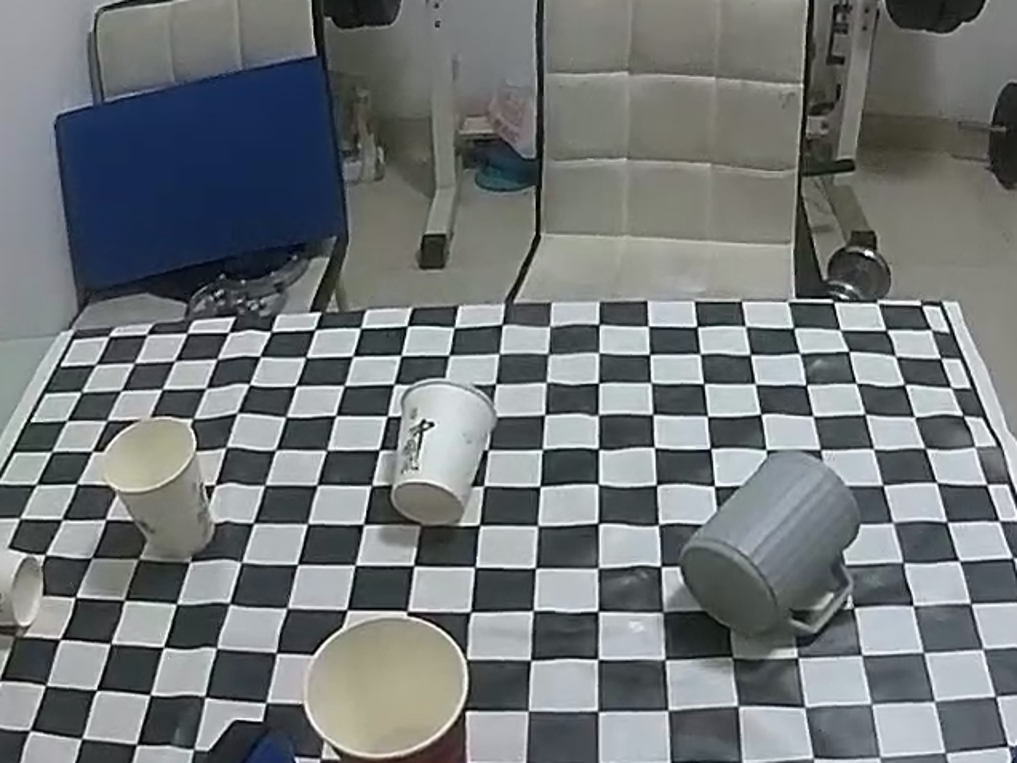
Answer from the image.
- Should a gripper that must stay clear of the grey mug avoid moving right from the red paper cup, as seen by the camera?
= yes
- To find the grey mug in the image after spotting the red paper cup, should I look left or right?
= right
